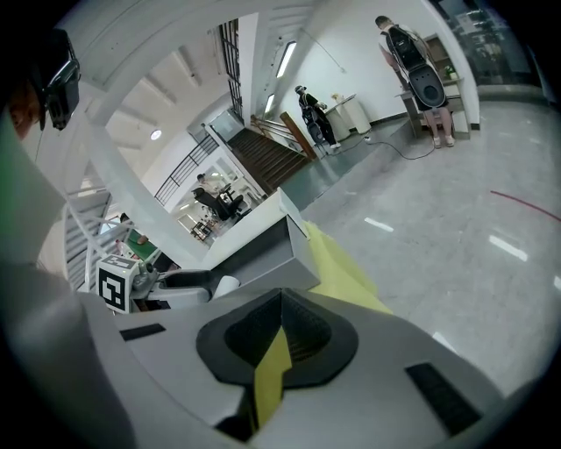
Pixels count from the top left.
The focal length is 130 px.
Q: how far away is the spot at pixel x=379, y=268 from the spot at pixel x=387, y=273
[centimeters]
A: 6 centimeters
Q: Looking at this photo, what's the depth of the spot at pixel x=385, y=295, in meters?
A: 0.57 meters
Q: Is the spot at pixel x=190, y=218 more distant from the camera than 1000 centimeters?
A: No
